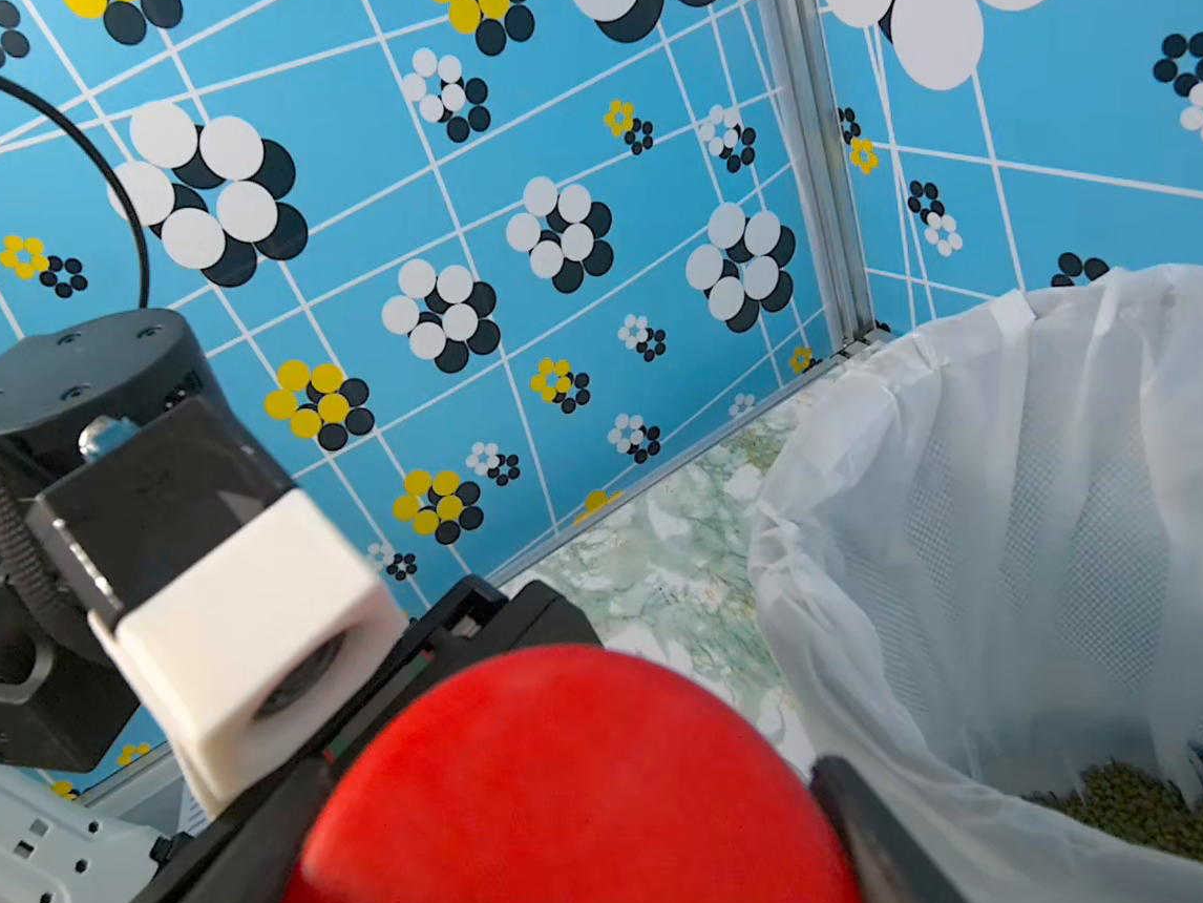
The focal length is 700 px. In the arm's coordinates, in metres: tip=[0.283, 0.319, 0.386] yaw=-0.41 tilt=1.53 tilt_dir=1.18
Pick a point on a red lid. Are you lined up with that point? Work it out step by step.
Red lid: at (575, 861)
Going straight down, the gripper lands at: (552, 799)
Offset right in the image ~ 0.008 m
Offset up in the image ~ -0.017 m
Image right, in the arm's axes = (cos(yaw), sin(yaw)) = (cos(-0.41), sin(-0.41)) = (0.917, -0.399)
Image up, in the arm's axes = (-sin(yaw), cos(yaw)) = (0.399, 0.917)
Move = offset right * image right + offset up * image up = 0.008 * (0.917, -0.399) + (-0.017) * (0.399, 0.917) = (0.001, -0.019) m
Goal = tip + move = (0.283, 0.319) + (0.001, -0.019) = (0.284, 0.300) m
Length of the move = sqrt(0.001**2 + (-0.019)**2) = 0.019 m
Lined up (within 0.02 m)? 0.019 < 0.02, so yes
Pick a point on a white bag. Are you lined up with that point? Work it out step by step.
White bag: at (1135, 524)
Going straight down, the gripper lands at: (552, 799)
Offset right in the image ~ 0.213 m
Offset up in the image ~ 0.202 m
Image right, in the arm's axes = (cos(yaw), sin(yaw)) = (cos(-0.41), sin(-0.41)) = (0.917, -0.399)
Image up, in the arm's axes = (-sin(yaw), cos(yaw)) = (0.399, 0.917)
Move = offset right * image right + offset up * image up = 0.213 * (0.917, -0.399) + 0.202 * (0.399, 0.917) = (0.276, 0.100) m
Goal = tip + move = (0.283, 0.319) + (0.276, 0.100) = (0.559, 0.419) m
Length of the move = sqrt(0.276**2 + 0.100**2) = 0.294 m
Lined up (within 0.02 m)? 0.294 >= 0.02, so no
